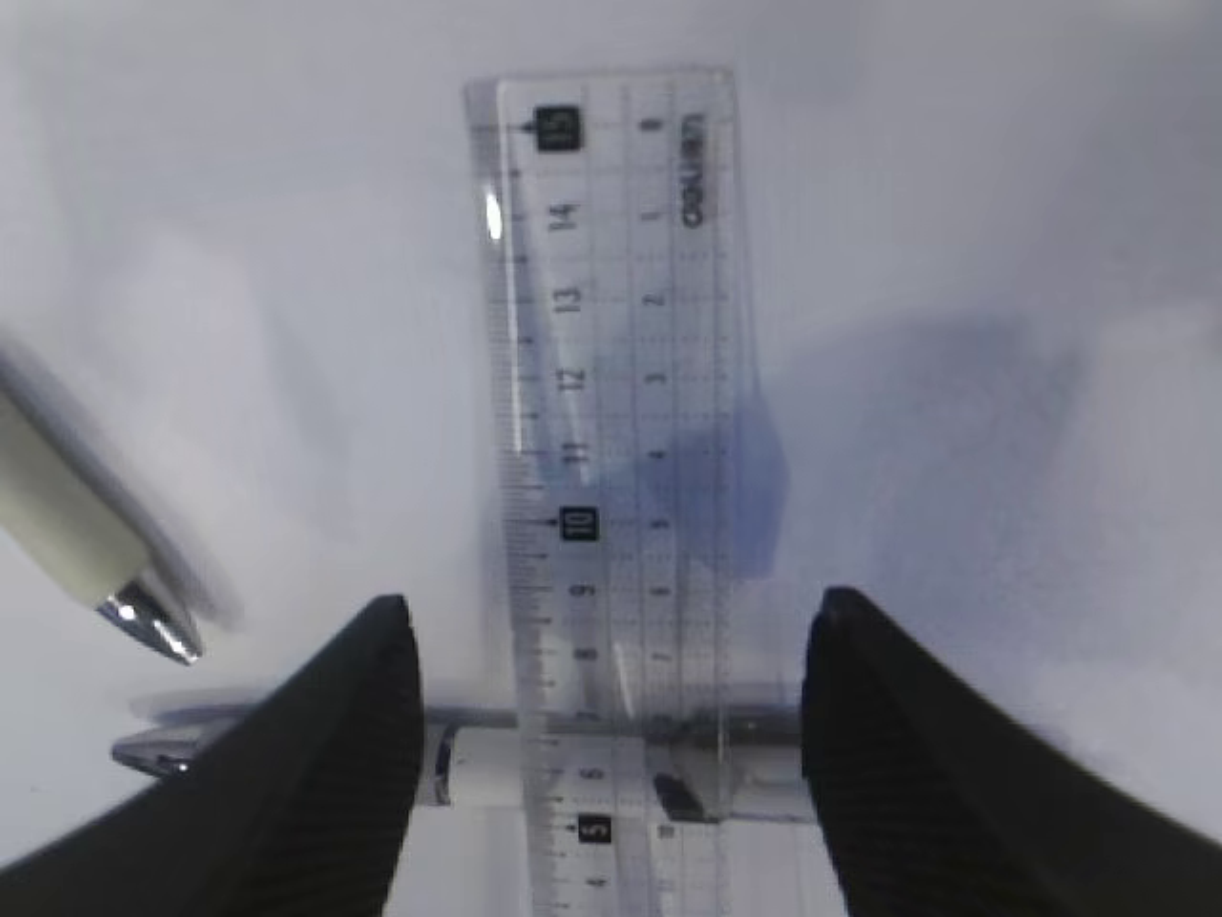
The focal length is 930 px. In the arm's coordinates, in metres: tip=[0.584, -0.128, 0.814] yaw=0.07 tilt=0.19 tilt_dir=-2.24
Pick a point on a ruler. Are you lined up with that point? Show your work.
Ruler: pixel (608, 170)
Where the gripper would land: (615, 555)
Gap right in the image ≈ -0.001 m
Gap up in the image ≈ 0.052 m
Image right, in the arm's axes = (cos(yaw), sin(yaw)) = (cos(0.07), sin(0.07)) = (0.998, 0.070)
Image up, in the arm's axes = (-sin(yaw), cos(yaw)) = (-0.070, 0.998)
Move = gap right · image right + gap up · image up = -0.001 · (0.998, 0.070) + 0.052 · (-0.070, 0.998) = (-0.005, 0.052) m
Target = tip + move = (0.584, -0.128) + (-0.005, 0.052) = (0.579, -0.076) m
Distance to move = √((-0.005)² + 0.052²) = 0.052 m
Lined up (within 0.02 m)? 0.052 ≥ 0.02, so no
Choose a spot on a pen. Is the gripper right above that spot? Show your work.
Pen: pixel (73, 535)
Where the gripper would land: (615, 555)
Gap right in the image ≈ -0.075 m
Gap up in the image ≈ 0.001 m
Image right, in the arm's axes = (cos(yaw), sin(yaw)) = (cos(0.07), sin(0.07)) = (0.998, 0.070)
Image up, in the arm's axes = (-sin(yaw), cos(yaw)) = (-0.070, 0.998)
Move = gap right · image right + gap up · image up = -0.075 · (0.998, 0.070) + 0.001 · (-0.070, 0.998) = (-0.075, -0.004) m
Target = tip + move = (0.584, -0.128) + (-0.075, -0.004) = (0.509, -0.132) m
Distance to move = √((-0.075)² + (-0.004)²) = 0.075 m
Lined up (within 0.02 m)? 0.075 ≥ 0.02, so no
